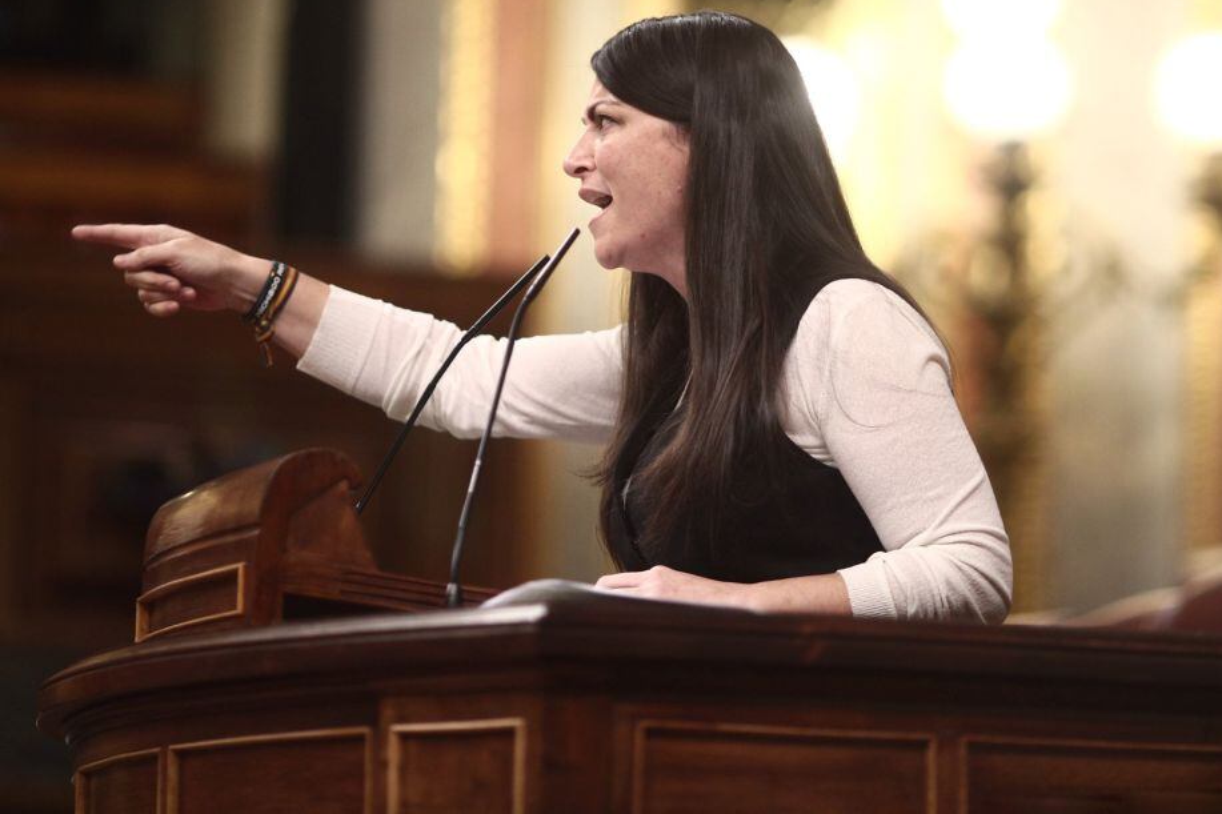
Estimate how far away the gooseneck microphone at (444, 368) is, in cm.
511.3
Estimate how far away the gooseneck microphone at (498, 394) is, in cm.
489.8
